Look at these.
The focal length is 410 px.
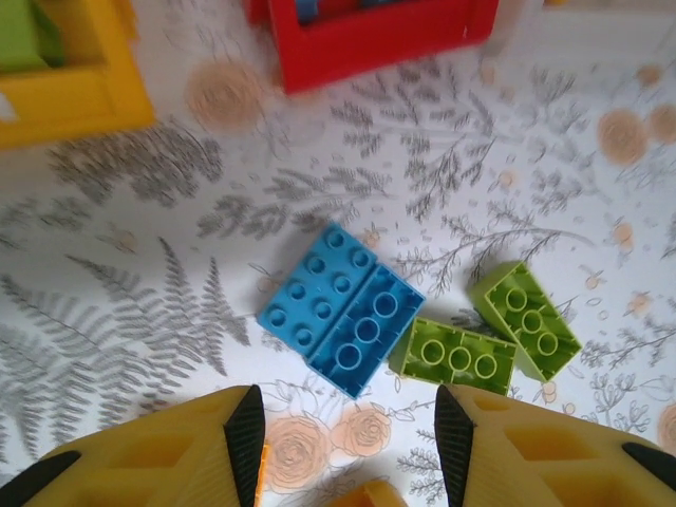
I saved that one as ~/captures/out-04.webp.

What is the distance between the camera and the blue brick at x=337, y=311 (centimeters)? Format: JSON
{"answer_cm": 20.7}
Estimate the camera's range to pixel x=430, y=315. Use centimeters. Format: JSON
{"answer_cm": 24.0}
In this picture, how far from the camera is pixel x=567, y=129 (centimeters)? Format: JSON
{"answer_cm": 26.8}
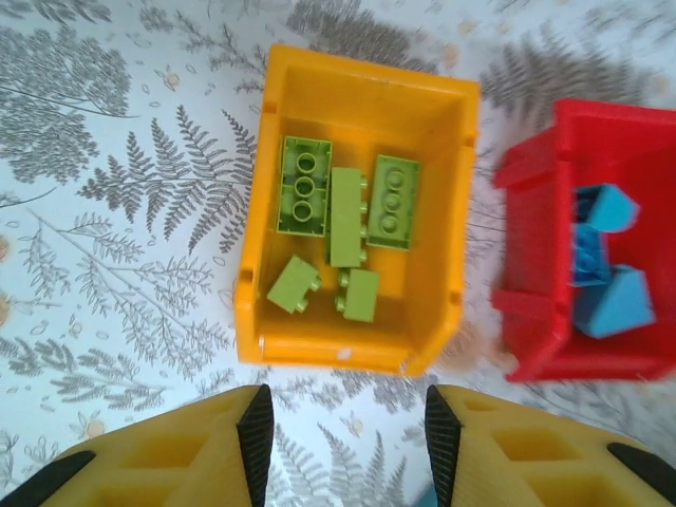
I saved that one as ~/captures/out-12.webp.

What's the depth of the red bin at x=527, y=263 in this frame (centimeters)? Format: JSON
{"answer_cm": 27.5}
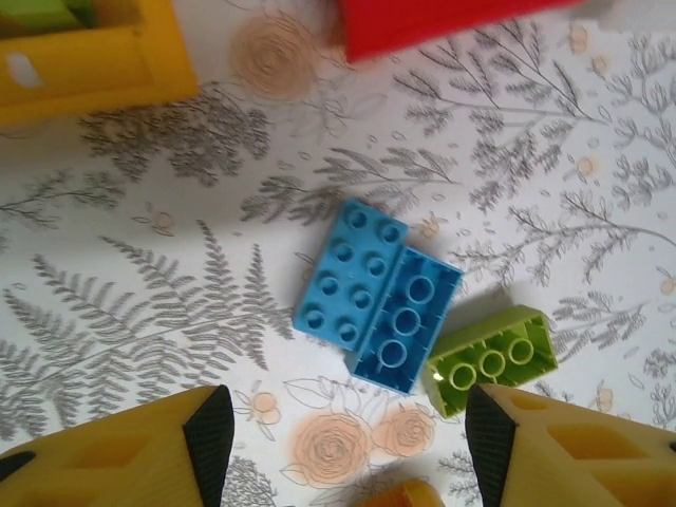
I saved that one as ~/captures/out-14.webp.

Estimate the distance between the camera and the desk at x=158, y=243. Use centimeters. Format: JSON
{"answer_cm": 18.9}
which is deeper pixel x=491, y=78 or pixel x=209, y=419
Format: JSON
{"answer": "pixel x=491, y=78"}
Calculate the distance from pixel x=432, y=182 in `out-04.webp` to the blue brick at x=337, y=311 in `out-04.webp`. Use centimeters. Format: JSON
{"answer_cm": 9.8}
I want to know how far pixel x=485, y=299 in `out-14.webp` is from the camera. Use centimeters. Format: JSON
{"answer_cm": 21.9}
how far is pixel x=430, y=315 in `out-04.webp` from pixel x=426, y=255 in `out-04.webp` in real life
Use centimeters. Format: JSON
{"answer_cm": 3.5}
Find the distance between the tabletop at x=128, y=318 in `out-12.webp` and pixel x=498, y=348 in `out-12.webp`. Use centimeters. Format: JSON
{"answer_cm": 26.5}
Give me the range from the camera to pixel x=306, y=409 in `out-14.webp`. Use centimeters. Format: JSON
{"answer_cm": 20.7}
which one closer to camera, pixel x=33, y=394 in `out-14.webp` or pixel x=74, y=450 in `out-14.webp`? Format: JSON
{"answer": "pixel x=74, y=450 in `out-14.webp`"}
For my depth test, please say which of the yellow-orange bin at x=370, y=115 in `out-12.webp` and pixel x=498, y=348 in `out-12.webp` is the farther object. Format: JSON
{"answer": "pixel x=498, y=348 in `out-12.webp`"}
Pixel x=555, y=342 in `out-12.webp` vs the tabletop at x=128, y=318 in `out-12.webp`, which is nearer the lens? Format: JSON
{"answer": "pixel x=555, y=342 in `out-12.webp`"}
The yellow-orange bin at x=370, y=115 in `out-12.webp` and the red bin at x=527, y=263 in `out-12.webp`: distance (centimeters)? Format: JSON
{"answer_cm": 14.4}
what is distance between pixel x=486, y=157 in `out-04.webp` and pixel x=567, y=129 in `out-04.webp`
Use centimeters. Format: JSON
{"answer_cm": 6.5}
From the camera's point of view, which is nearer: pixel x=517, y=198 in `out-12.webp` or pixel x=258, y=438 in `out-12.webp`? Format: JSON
{"answer": "pixel x=258, y=438 in `out-12.webp`"}
